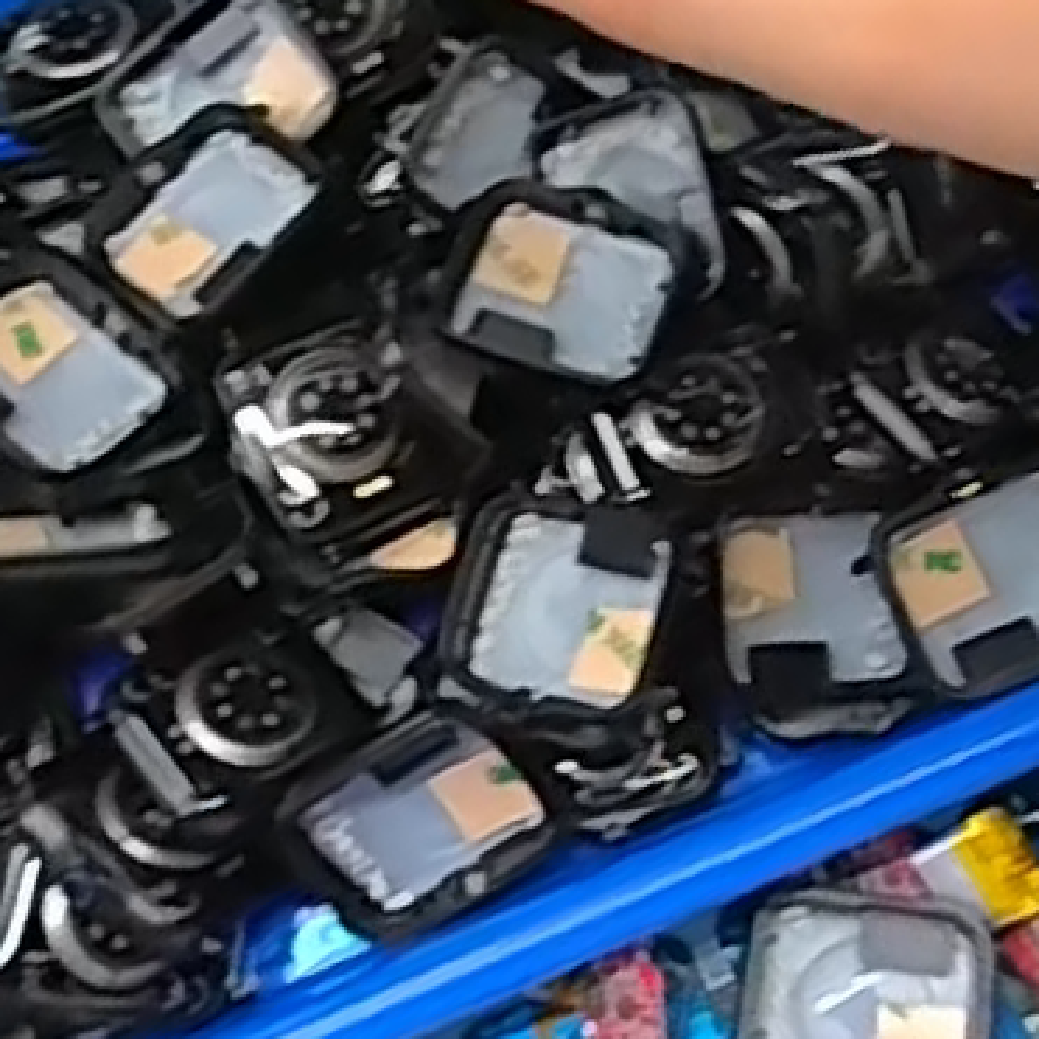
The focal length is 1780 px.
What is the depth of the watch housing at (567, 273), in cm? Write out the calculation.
Edge pixels: (455, 242), (669, 327)
Real size ~ 4.3 cm
Size in the image = sqrt((669 - 455)**2 + (327 - 242)**2) = 230 px
Depth = focal length * real size / size in the image = 1780 * 4.3 / 230 = 33.3 cm
